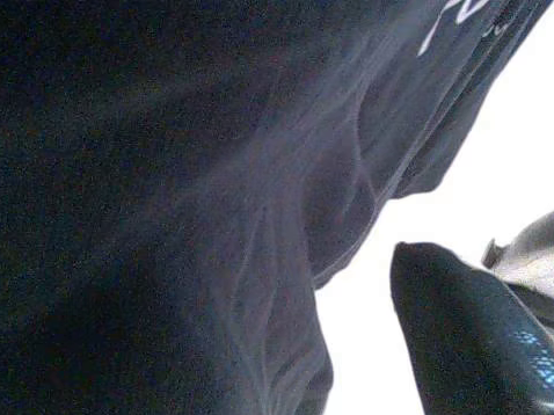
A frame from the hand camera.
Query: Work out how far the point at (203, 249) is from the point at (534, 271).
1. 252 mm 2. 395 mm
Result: 2
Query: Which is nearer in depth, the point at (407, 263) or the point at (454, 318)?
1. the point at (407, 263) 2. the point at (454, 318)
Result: 2
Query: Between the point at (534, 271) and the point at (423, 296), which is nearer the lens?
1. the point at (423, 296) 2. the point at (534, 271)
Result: 1
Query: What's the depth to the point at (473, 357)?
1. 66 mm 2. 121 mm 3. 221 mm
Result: 1
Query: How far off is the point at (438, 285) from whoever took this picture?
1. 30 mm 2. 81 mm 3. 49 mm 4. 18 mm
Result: 2
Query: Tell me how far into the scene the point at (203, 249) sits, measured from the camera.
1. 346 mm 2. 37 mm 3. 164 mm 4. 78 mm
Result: 4
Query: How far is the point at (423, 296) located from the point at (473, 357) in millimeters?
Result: 18 mm
